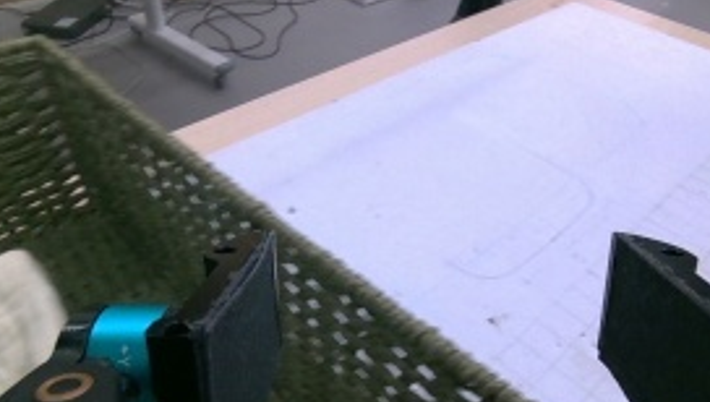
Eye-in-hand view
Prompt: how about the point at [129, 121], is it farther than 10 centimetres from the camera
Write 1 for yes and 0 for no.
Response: 1

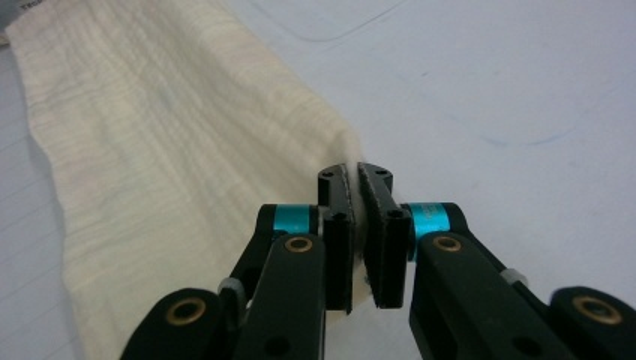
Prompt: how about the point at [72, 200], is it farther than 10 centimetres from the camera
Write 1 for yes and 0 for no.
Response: 1

